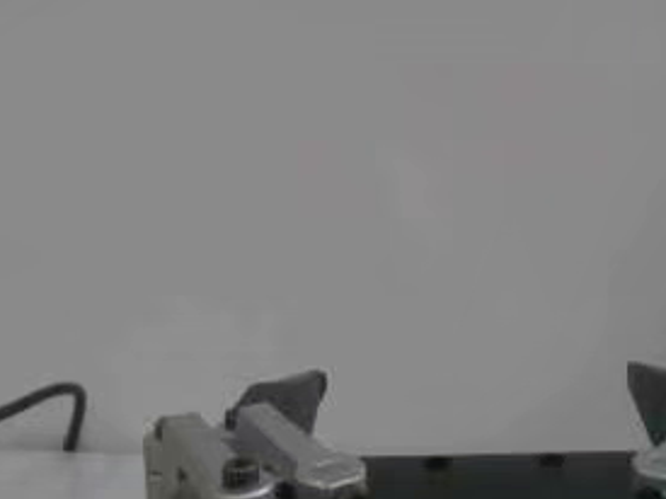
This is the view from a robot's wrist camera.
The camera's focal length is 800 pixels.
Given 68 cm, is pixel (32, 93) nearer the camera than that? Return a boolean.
true
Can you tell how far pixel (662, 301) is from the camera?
around 52.2 cm
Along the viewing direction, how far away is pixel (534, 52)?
around 50.9 cm
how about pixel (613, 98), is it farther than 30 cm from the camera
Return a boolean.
true
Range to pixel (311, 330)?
around 54.0 cm
